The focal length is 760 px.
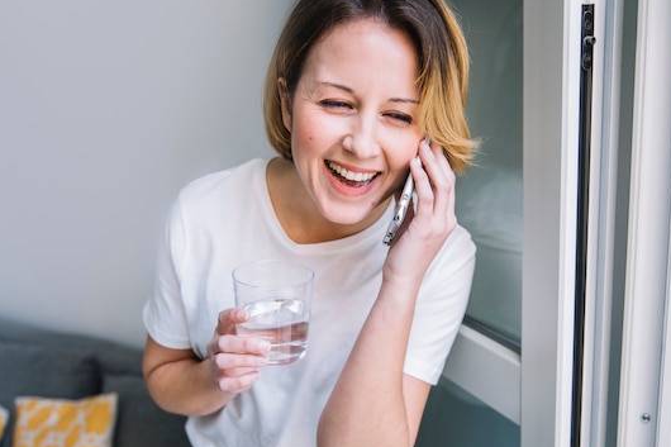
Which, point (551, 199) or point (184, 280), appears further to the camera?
point (184, 280)

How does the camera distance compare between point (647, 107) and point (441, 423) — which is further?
point (441, 423)

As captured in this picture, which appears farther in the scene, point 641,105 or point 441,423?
point 441,423

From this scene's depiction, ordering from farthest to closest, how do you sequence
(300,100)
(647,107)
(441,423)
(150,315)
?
1. (441,423)
2. (150,315)
3. (300,100)
4. (647,107)

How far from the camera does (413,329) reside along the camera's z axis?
44.6 inches

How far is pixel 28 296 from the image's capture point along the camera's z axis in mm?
2455

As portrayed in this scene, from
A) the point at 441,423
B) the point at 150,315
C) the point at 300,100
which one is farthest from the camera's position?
the point at 441,423

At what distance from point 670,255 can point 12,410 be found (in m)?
1.95

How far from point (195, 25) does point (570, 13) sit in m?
1.27

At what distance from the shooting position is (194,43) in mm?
1990

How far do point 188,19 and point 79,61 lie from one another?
1.22ft

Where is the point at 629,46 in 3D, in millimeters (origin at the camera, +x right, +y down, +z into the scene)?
(355, -214, 913)

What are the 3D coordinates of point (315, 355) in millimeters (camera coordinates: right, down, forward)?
(-30, 204, 1171)

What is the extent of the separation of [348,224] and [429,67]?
292 millimetres

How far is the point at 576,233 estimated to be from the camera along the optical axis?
972 millimetres

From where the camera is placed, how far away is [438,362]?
1146 mm

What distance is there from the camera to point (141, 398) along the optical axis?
6.65 feet

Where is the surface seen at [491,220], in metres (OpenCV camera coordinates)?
(0.27, 0.00, 1.29)

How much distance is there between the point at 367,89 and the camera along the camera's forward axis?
1.00 metres

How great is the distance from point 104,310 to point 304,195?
1353mm

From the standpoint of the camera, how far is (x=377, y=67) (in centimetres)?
100

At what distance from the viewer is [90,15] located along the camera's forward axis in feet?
6.81

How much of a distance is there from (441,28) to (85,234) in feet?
5.18
